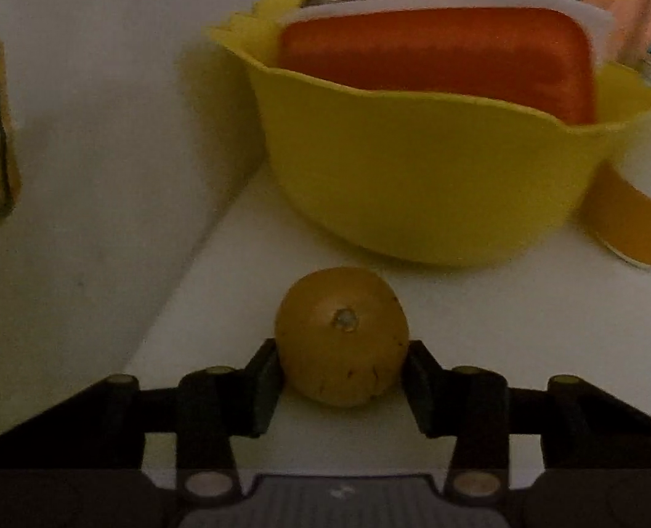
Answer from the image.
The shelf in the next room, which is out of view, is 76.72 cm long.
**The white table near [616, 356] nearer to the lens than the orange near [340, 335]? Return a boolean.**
False

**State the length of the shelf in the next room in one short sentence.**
The shelf in the next room is 76.72 cm long.

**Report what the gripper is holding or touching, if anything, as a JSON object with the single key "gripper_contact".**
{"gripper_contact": "round yellow-orange fruit"}

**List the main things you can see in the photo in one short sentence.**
A round yellow-orange fruit, a yellow container holding a reddish-orange object, a black gripper and a white surface are in view.

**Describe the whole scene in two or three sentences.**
In a dimly lit scene, a black two-fingered gripper has its fingers on either side of a round yellow-orange fruit on a white surface. Behind the fruit is a yellow container with a wavy rim, holding a reddish-orange object with rounded corners. Part of another orange and white object shows at the right edge.

